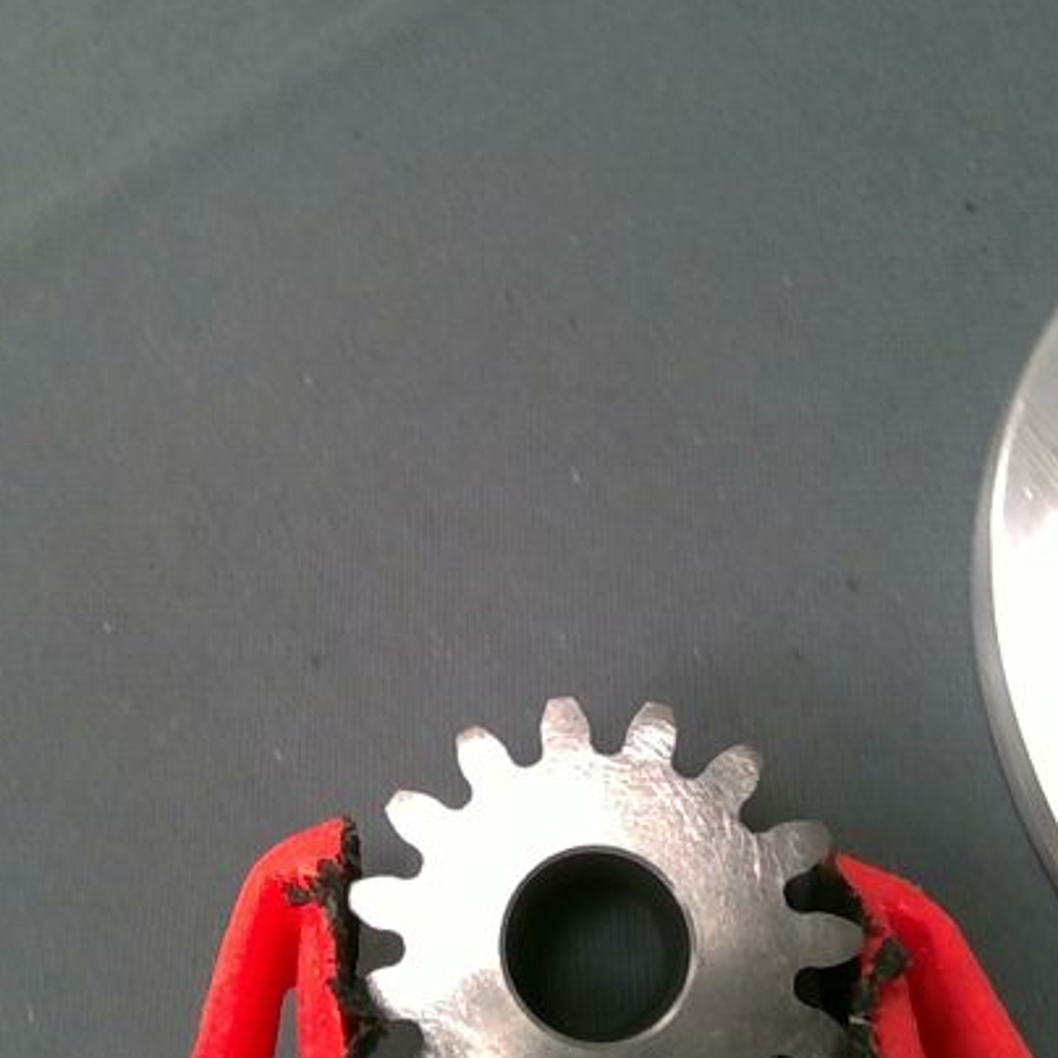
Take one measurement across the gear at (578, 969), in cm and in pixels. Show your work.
Real span ≈ 3.8 cm
Opposite edges: (377, 1005), (849, 923)
Span in pixels = √((849 − 377)² + (1005 − 923)²) = 479 px
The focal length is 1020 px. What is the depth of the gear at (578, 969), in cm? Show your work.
Distance = focal length × real span / span in pixels = 1020 × 3.8 / 479 = 8.1 cm
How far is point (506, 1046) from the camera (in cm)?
7.6
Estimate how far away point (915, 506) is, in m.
0.116
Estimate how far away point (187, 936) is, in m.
0.110
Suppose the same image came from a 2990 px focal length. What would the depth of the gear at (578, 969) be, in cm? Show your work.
Distance = focal length × real span / span in pixels = 2990 × 3.8 / 479 = 23.7 cm
